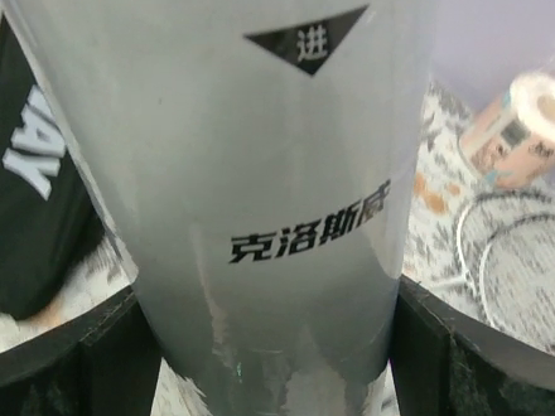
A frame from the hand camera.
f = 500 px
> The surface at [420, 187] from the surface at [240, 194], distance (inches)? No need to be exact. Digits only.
22
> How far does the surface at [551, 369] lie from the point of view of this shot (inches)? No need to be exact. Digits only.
3
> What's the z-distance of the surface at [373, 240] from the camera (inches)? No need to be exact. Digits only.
3
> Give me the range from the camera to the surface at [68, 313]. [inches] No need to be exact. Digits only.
17
